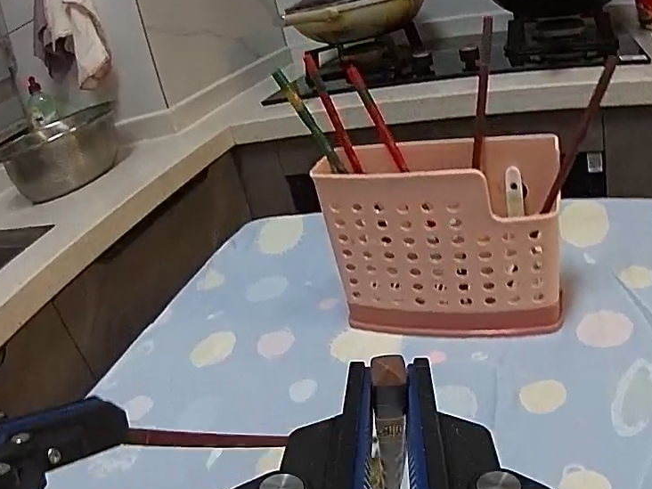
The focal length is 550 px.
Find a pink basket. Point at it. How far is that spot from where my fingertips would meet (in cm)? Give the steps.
Where the fingertips would meet: at (395, 396), depth ≈ 12.9 cm
Pink basket: at (429, 250), depth ≈ 41.7 cm
Ahead = object depth - fingertip depth = 41.7 - 12.9 = 28.8 cm
Right of the fingertips ≈ 2.8 cm
Down from the fingertips ≈ -3.2 cm
Total distance = √(ahead² + right² + down²) = √(28.8² + 2.8² + (-3.2)²) = 29.1 cm
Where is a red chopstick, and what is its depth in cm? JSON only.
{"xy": [354, 77], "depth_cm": 44.3}
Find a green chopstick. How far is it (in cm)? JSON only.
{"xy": [290, 93], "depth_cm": 43.0}
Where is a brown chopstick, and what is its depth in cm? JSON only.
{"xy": [567, 158], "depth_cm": 39.6}
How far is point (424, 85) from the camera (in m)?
0.959
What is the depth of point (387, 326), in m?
0.470
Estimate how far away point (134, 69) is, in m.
1.012
